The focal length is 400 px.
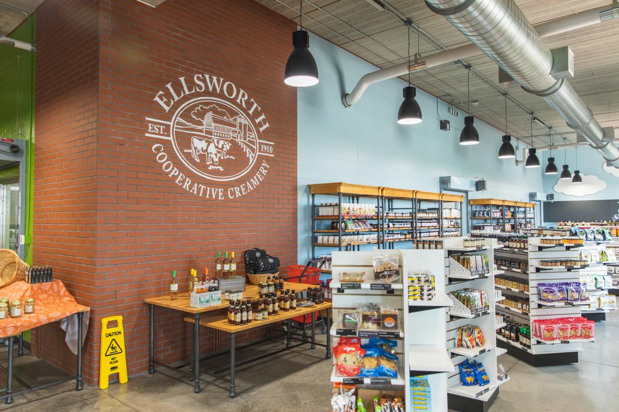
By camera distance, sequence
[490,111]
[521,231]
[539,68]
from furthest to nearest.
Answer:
[490,111]
[521,231]
[539,68]

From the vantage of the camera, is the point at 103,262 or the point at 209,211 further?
the point at 209,211

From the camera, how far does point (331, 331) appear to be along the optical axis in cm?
281

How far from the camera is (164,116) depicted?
476cm

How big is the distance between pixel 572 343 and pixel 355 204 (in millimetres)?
3607

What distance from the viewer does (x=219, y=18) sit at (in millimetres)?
5391

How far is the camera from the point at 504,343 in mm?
5516

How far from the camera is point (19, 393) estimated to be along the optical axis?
12.6 feet

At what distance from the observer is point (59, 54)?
16.3 ft

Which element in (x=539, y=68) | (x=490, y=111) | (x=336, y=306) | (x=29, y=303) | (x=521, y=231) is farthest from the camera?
(x=490, y=111)

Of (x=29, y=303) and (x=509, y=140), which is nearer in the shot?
(x=29, y=303)

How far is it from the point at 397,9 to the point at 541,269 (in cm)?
421

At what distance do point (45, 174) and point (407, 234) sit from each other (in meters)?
6.54

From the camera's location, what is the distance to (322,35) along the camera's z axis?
698 centimetres

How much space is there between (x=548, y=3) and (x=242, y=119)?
4.82m

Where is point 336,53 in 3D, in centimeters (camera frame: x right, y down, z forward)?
(50, -281, 739)

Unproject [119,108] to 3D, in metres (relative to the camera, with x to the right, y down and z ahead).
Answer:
(-2.07, -1.07, 4.38)

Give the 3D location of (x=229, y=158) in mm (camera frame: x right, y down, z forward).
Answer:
(-1081, -644, 5441)

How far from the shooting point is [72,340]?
4223 millimetres

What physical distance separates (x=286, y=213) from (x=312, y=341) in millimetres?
1986

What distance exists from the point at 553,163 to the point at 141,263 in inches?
515

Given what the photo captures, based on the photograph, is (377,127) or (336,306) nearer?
(336,306)

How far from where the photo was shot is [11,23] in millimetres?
5941
